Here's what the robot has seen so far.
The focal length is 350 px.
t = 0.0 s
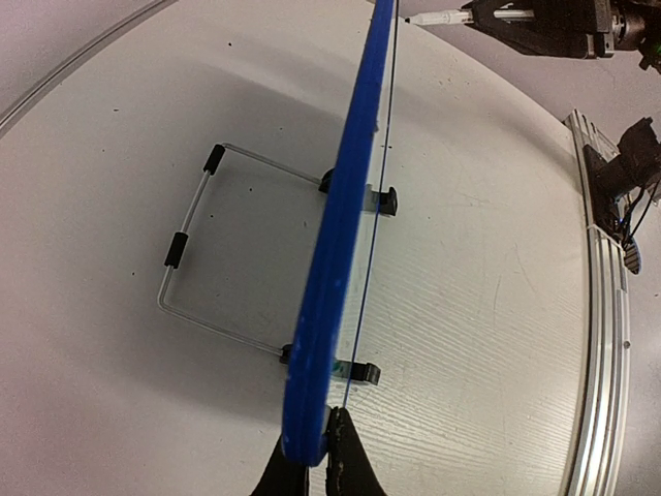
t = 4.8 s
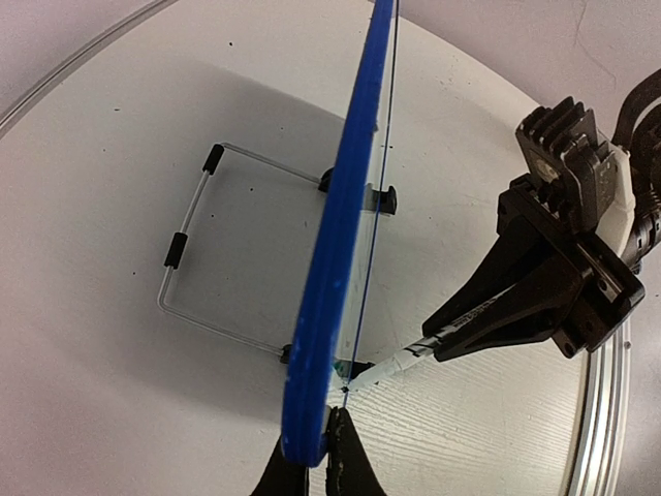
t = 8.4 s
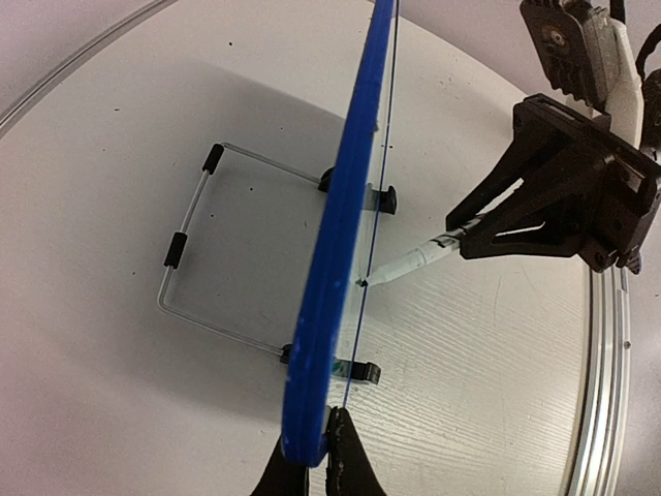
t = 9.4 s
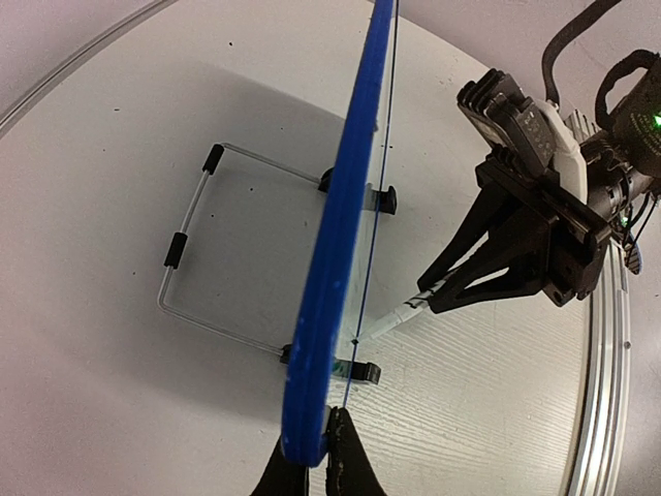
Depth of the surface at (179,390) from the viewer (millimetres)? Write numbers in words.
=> Two hundred eighteen millimetres
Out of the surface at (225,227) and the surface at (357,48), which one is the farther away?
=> The surface at (357,48)
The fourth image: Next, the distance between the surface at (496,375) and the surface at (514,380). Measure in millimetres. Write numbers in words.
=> Twenty-six millimetres
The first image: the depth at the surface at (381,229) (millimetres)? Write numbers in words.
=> Three hundred twenty-one millimetres
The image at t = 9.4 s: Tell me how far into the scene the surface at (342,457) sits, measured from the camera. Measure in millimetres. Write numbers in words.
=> Sixty-seven millimetres
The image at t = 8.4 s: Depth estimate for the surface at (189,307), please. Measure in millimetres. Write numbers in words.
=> Two hundred forty-five millimetres
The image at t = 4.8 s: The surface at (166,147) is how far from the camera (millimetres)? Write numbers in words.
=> Two hundred ninety-six millimetres
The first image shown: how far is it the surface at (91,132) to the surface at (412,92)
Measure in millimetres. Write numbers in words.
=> Three hundred eighty-nine millimetres
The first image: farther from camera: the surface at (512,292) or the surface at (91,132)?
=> The surface at (512,292)
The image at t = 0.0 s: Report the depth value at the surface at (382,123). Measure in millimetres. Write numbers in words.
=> Three hundred eighty-five millimetres
